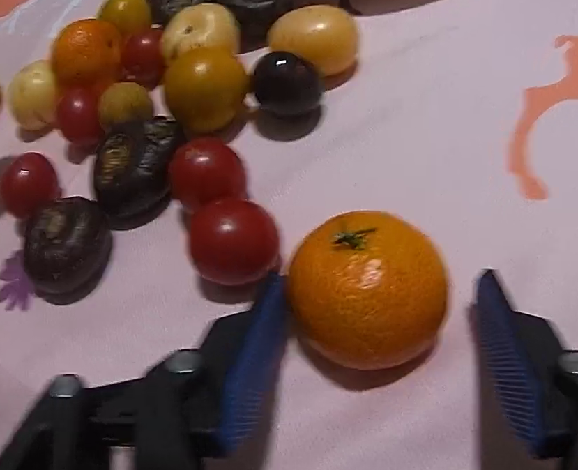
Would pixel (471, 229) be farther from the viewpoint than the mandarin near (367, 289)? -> Yes.
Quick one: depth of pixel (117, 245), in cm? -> Pixel (117, 245) sits about 17 centimetres away.
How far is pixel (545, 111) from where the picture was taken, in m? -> Estimated at 0.16 metres.
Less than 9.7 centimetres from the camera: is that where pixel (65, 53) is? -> No.
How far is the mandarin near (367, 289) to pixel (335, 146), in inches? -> It's about 3 inches.
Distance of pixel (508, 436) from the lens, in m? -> Its depth is about 0.10 metres.
